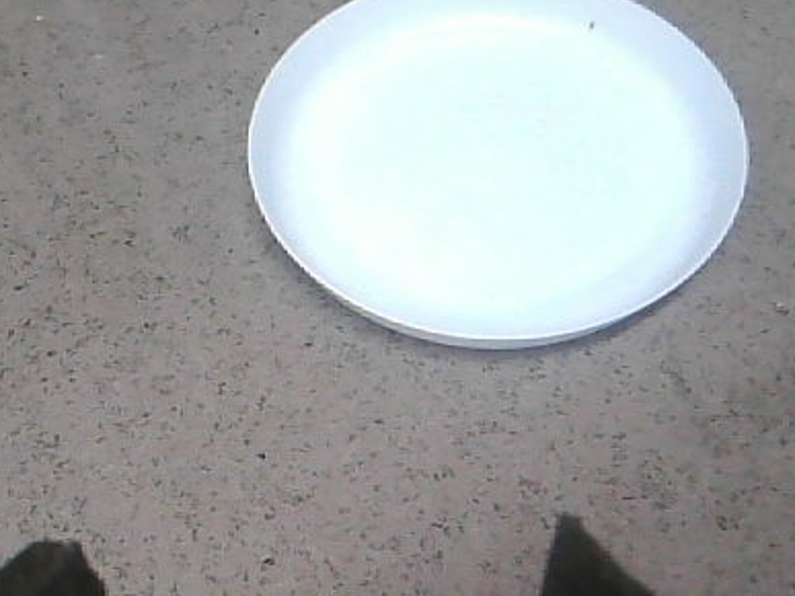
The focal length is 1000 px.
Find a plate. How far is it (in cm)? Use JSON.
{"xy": [500, 155], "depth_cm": 39.3}
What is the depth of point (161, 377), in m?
0.357
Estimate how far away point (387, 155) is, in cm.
39.6
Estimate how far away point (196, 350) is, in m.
0.362
